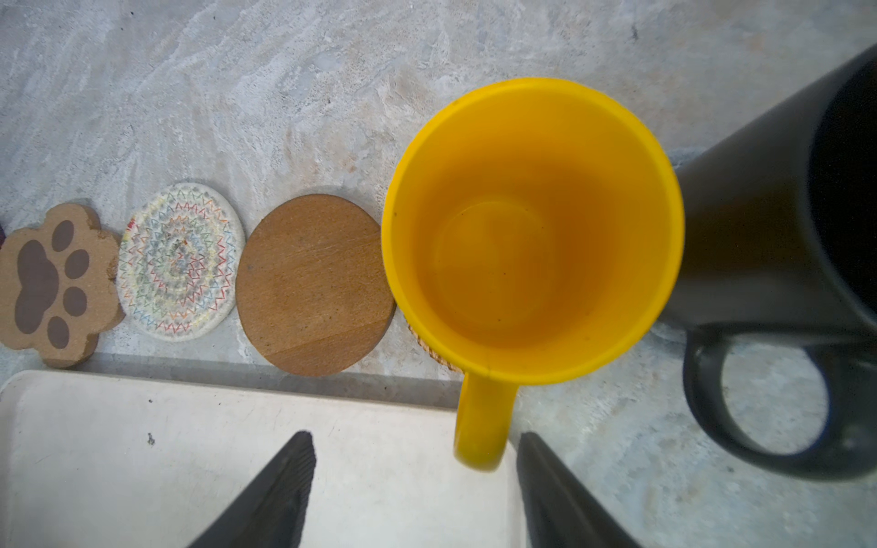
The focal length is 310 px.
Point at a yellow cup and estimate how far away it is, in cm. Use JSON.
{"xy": [534, 225], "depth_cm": 16.9}
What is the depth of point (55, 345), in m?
0.233
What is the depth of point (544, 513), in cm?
7.7
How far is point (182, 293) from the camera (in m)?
0.217
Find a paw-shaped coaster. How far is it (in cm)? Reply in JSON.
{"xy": [59, 301], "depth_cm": 23.5}
